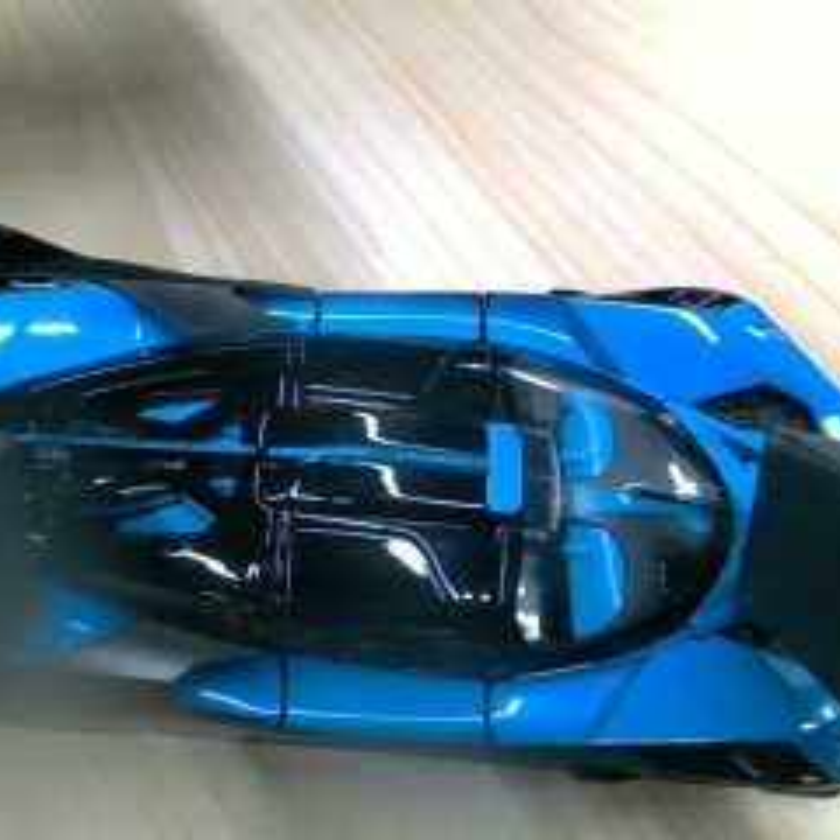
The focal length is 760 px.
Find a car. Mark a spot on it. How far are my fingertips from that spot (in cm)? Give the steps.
Where the fingertips would meet: at (377, 463), depth ≈ 11.2 cm
Car: at (393, 498), depth ≈ 9.0 cm
Forward = object depth - fingertip depth = 9.0 - 11.2 = -2.2 cm
Right of the fingertips ≈ 0.0 cm
Down from the fingertips ≈ 0.3 cm
Total distance = √(forward² + right² + down²) = √((-2.2)² + 0.0² + 0.3²) = 2.2 cm
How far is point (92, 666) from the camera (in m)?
0.093
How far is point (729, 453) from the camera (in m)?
0.103
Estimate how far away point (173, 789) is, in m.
0.109
